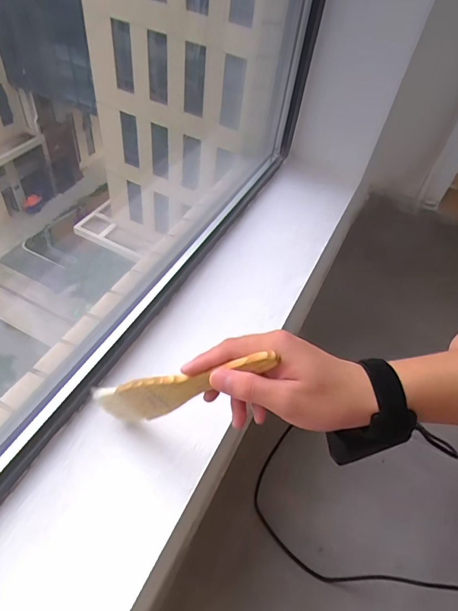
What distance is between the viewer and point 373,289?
1161 millimetres

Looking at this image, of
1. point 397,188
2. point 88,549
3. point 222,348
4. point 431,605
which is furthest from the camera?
point 397,188

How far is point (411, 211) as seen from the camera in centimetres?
125.8

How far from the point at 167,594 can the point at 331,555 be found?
239 mm

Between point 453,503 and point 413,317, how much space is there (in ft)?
1.991

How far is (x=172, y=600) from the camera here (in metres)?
0.541

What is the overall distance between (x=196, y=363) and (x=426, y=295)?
1045 millimetres

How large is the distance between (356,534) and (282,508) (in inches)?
4.50

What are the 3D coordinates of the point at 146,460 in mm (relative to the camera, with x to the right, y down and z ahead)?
(-82, 154, 401)

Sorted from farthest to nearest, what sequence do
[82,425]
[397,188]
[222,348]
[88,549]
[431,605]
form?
[397,188] → [431,605] → [82,425] → [88,549] → [222,348]

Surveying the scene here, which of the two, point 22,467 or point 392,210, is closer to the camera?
point 22,467

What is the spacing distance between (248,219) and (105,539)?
501 millimetres

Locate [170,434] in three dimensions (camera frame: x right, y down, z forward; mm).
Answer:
(-60, 131, 412)

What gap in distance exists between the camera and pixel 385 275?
1164 mm

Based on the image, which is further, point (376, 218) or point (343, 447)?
point (376, 218)

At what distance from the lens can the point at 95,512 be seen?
1.232 feet

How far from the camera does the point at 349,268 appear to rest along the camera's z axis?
114.4cm

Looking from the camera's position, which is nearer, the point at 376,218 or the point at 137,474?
the point at 137,474

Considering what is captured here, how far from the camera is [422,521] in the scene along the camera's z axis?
2.028 ft

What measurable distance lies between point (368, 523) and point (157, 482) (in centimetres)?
39.1

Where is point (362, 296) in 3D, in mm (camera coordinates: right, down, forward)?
(383, -26, 1158)

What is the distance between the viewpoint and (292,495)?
628 mm

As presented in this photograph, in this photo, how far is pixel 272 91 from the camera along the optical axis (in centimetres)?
70.6
